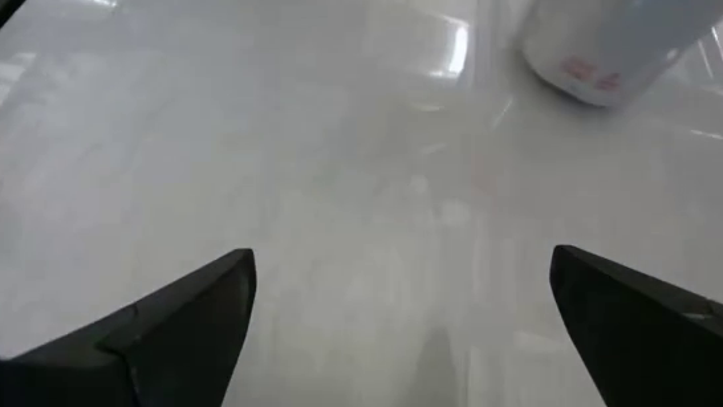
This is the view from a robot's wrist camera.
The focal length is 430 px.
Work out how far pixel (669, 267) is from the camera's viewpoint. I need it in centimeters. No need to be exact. I'd estimate 17 cm.
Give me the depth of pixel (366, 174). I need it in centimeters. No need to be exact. I'd say 17 cm.
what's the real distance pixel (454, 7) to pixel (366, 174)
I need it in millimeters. My estimate is 116 mm.
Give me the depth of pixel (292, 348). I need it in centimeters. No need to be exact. The camera is 14 cm from pixel (292, 348).
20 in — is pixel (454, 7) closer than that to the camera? Yes.
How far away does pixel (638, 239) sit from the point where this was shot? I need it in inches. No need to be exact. That's 7 in.
